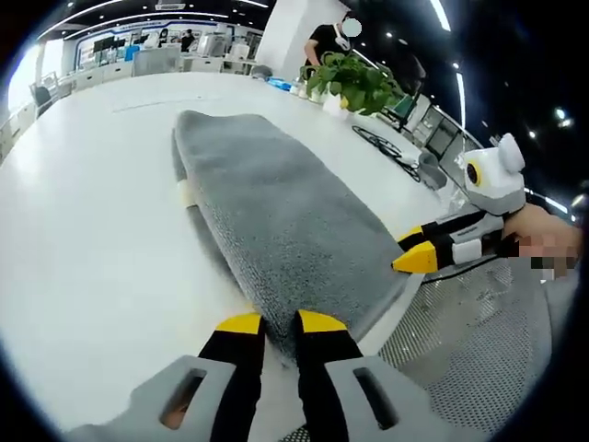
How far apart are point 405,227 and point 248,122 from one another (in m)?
0.312

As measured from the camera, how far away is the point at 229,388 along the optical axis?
0.146 feet

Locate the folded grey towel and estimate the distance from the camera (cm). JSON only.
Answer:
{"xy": [276, 216], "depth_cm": 16.6}

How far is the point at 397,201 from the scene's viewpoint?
344 millimetres

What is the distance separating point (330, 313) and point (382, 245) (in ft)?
0.342

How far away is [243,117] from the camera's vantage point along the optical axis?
0.295m

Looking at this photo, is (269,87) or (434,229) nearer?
(434,229)

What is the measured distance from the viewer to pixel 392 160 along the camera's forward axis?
21.89 inches

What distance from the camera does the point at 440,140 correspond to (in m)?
4.145

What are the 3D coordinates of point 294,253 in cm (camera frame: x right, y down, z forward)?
(0.4, 2.2, 14.7)

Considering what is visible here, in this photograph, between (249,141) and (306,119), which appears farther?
(306,119)

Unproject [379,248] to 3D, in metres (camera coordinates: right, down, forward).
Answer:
(0.094, 0.024, 0.188)

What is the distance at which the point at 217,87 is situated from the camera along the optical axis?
1.711 feet

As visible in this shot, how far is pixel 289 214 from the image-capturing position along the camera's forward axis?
17.4 cm

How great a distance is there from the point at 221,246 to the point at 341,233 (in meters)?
0.110

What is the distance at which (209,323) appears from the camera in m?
0.111

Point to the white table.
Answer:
(83, 240)

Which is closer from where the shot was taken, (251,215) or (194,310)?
(194,310)

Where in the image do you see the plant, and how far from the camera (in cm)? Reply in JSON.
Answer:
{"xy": [354, 77], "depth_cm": 53.9}

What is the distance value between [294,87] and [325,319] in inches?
37.22
